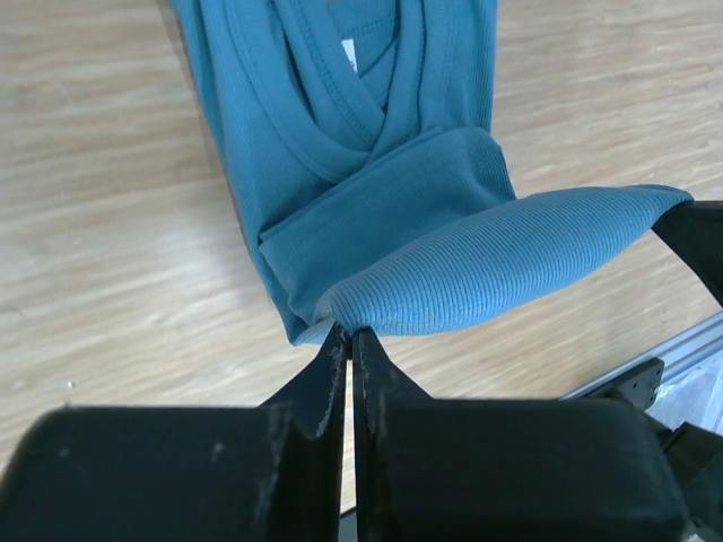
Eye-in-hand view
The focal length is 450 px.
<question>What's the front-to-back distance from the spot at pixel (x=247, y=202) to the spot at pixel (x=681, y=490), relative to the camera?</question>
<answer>14.6 cm</answer>
